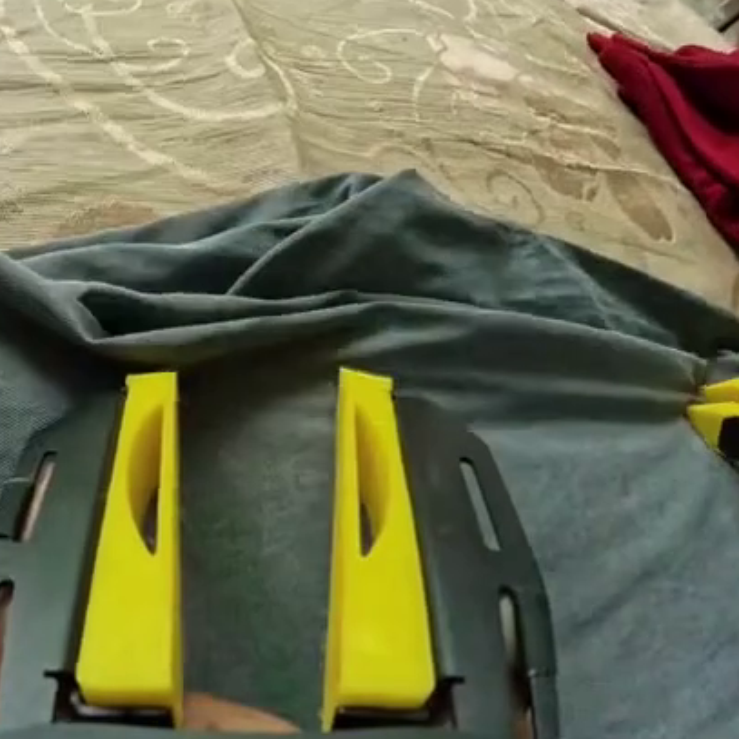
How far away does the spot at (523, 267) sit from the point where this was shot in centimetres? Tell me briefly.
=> Looks like 24.2 centimetres.
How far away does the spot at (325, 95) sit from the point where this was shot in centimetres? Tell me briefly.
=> Looks like 30.1 centimetres.
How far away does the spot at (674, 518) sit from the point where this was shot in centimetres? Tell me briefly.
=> Looks like 23.2 centimetres.
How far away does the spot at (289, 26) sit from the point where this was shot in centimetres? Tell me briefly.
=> Looks like 33.1 centimetres.
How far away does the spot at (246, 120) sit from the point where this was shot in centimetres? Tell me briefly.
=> Looks like 26.1 centimetres.
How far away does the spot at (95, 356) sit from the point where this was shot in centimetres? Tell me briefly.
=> Looks like 14.5 centimetres.
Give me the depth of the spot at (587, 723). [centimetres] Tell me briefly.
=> It's 17.1 centimetres away.
